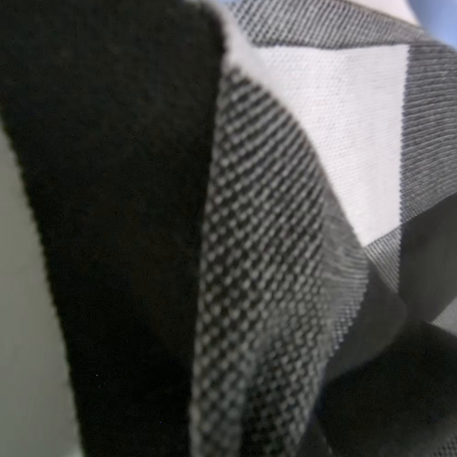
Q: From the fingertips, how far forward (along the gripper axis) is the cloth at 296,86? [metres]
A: 0.036 m
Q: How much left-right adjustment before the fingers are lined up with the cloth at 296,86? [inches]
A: 0.4 in right
